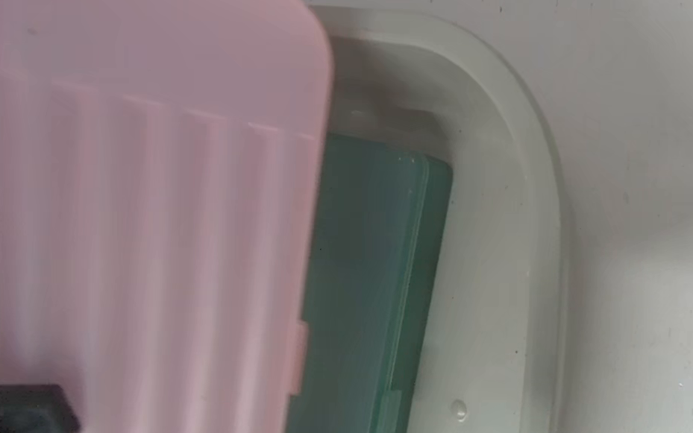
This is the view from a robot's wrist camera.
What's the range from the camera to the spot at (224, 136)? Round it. 15 cm
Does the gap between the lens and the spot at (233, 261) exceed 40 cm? no
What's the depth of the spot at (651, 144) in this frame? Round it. 15 cm
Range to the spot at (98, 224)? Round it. 15 cm
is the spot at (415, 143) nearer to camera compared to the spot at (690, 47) no
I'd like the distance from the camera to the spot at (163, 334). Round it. 16 cm
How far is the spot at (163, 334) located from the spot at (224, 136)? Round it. 6 cm
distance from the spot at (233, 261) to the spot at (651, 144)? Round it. 14 cm
